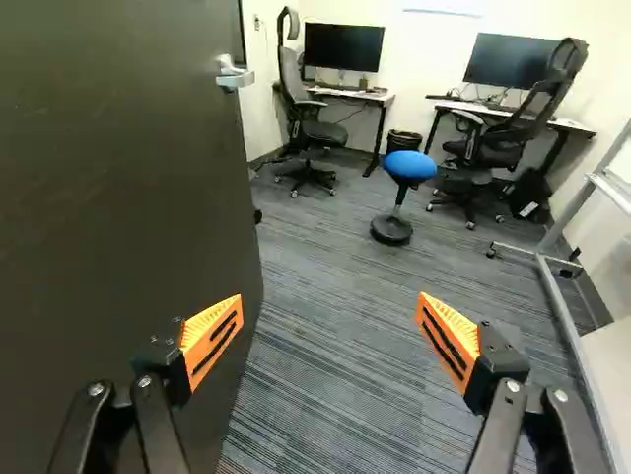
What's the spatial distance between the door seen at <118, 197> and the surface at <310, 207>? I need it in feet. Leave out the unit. 5.7
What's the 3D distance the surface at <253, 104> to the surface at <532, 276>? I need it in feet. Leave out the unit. 9.0
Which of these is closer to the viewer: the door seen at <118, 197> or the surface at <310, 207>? door seen at <118, 197>
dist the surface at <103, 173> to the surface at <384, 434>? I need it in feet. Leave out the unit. 3.6
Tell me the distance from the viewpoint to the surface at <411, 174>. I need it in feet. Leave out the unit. 4.5
